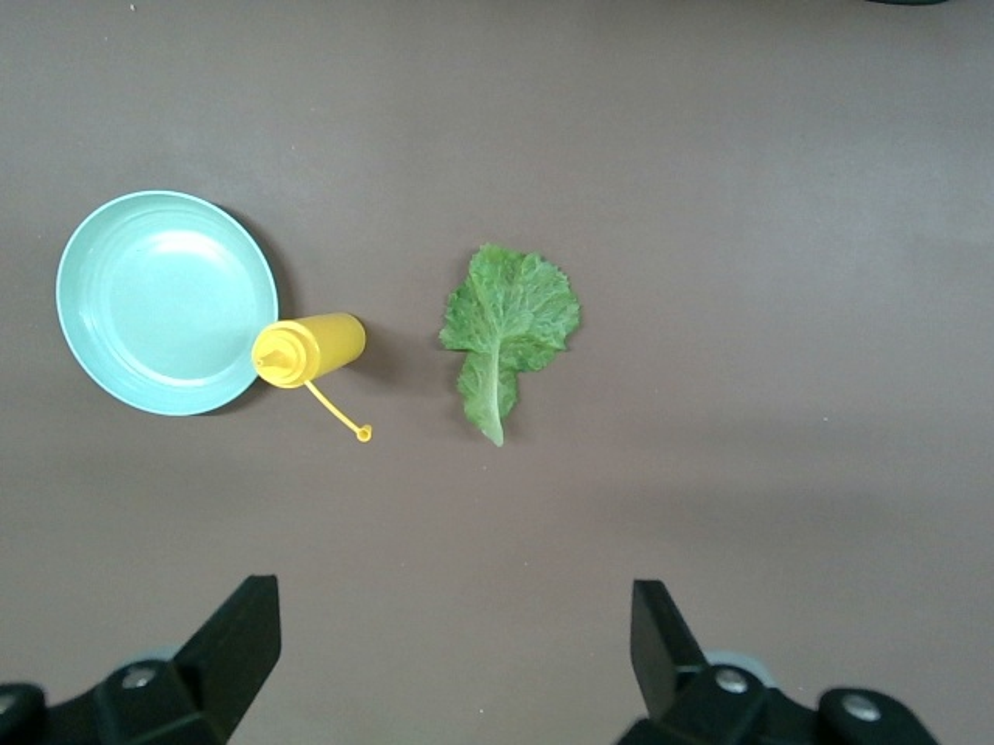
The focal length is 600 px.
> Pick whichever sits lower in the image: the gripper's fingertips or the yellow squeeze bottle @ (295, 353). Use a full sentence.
The gripper's fingertips are lower in the image.
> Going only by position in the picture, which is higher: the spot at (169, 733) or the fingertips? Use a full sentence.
The fingertips are higher in the picture.
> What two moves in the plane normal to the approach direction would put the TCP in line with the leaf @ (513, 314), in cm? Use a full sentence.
For a straight-on approach to the leaf @ (513, 314), shift the end effector 2.5 cm right and 7.0 cm up.
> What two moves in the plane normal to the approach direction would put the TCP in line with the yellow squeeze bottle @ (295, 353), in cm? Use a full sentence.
For a straight-on approach to the yellow squeeze bottle @ (295, 353), shift the end effector 12.5 cm left and 4.6 cm up.
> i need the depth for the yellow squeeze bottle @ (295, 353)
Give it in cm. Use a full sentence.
The z-distance from the camera to the yellow squeeze bottle @ (295, 353) is 40.3 cm.
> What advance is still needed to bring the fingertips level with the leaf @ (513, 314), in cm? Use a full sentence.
Counting only the direction the gripper points, the leaf @ (513, 314) is ahead of the jaw tips by 37.3 cm.
